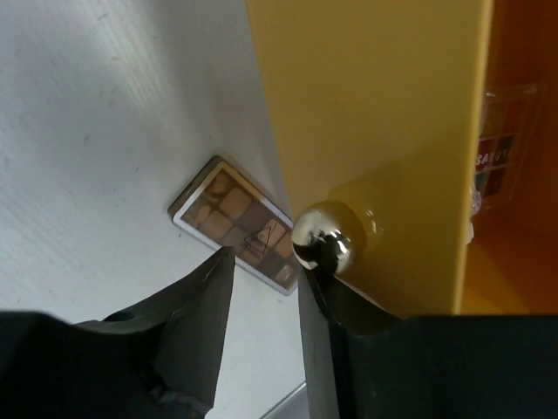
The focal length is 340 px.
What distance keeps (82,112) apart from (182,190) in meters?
0.07

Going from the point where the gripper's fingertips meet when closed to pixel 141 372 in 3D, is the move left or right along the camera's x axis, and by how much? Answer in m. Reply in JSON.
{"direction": "left", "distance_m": 0.017}

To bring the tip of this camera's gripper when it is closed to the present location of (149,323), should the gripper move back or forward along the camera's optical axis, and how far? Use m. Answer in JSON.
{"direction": "back", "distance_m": 0.084}

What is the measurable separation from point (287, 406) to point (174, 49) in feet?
1.20

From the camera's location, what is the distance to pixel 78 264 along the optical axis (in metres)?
0.20

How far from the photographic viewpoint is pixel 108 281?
21.6 cm

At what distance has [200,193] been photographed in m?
0.21

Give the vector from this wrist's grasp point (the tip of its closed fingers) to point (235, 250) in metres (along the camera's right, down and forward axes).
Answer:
(-0.025, 0.010, 0.099)

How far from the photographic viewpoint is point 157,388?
0.211 feet

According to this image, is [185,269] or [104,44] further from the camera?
[185,269]

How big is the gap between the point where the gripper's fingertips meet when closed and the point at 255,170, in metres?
0.10

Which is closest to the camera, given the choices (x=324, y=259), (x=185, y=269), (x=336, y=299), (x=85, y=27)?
(x=336, y=299)

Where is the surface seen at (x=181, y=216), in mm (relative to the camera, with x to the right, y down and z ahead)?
(-61, 1, 215)

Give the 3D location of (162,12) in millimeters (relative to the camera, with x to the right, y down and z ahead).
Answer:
(-60, -104, 175)

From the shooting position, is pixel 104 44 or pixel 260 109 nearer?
pixel 104 44

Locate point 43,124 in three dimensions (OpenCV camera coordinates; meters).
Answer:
(-0.118, -0.045, 0.168)

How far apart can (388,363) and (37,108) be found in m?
0.19

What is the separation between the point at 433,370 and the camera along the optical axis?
0.103 feet

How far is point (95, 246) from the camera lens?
204 millimetres

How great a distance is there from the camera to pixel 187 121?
0.20 m

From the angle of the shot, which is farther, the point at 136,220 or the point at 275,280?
the point at 275,280

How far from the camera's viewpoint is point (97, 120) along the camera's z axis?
0.587 feet

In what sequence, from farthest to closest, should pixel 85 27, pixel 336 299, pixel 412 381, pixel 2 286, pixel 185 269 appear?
pixel 185 269, pixel 2 286, pixel 85 27, pixel 336 299, pixel 412 381

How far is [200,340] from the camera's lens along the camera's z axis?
9.4cm

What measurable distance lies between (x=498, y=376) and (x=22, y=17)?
206mm

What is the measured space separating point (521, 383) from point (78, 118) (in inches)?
7.94

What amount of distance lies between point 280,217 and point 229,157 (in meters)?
0.06
